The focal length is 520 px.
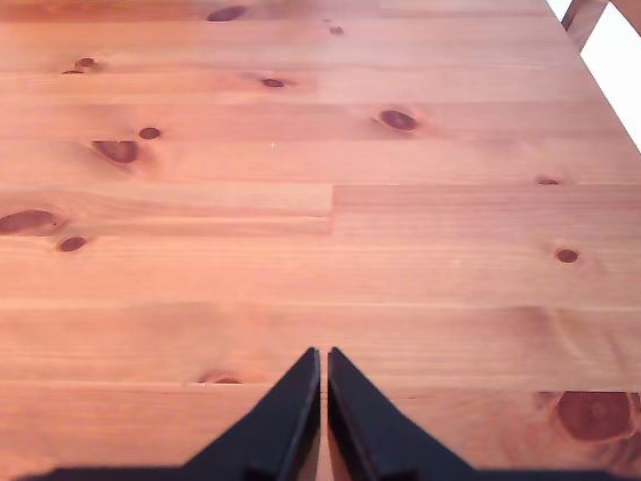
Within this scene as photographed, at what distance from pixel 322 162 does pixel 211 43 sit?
0.656 feet

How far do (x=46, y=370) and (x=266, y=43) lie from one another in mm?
337

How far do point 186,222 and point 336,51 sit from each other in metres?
0.230

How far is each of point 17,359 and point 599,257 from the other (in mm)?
305

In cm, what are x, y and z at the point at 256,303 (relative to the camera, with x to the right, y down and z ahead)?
(-3.3, 3.3, 26.8)

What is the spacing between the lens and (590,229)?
300mm

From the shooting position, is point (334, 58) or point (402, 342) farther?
point (334, 58)

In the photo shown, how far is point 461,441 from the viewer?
0.711 ft

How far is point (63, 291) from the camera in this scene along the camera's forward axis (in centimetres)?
27.6

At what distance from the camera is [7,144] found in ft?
1.215

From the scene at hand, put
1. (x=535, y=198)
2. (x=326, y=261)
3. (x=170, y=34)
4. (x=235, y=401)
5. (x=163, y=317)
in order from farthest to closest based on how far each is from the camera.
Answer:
(x=170, y=34)
(x=535, y=198)
(x=326, y=261)
(x=163, y=317)
(x=235, y=401)

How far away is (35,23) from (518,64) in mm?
450

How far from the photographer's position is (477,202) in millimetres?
317

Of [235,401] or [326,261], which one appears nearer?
[235,401]

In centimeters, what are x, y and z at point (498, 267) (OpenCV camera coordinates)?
(9.6, 1.5, 28.1)

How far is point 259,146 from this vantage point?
0.362 meters

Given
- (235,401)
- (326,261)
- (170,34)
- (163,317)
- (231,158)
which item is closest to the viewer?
(235,401)

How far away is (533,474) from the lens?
5.6cm

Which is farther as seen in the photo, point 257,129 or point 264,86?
point 264,86

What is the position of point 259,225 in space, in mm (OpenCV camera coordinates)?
(-36, -9, 307)

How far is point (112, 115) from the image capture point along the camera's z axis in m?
0.392

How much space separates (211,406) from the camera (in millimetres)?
229

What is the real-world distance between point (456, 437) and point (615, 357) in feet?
0.291
